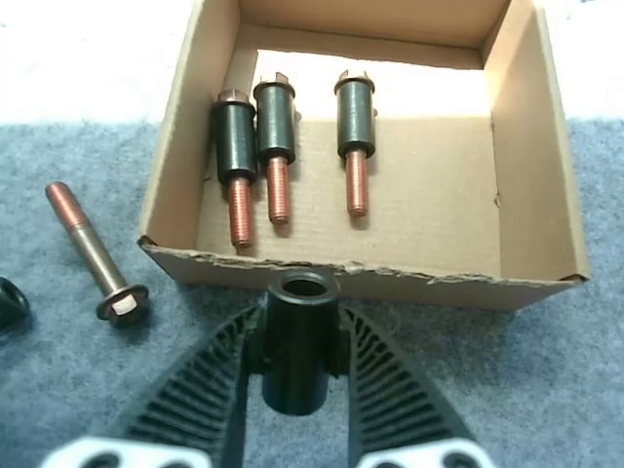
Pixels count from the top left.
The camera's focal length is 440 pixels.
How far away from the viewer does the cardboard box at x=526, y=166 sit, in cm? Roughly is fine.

19 centimetres

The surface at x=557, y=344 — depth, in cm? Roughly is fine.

19 centimetres

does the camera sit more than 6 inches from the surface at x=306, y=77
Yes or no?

yes

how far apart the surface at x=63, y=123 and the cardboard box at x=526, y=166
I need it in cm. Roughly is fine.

22 centimetres

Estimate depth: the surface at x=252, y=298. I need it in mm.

190 millimetres

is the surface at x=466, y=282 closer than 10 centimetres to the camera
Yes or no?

no

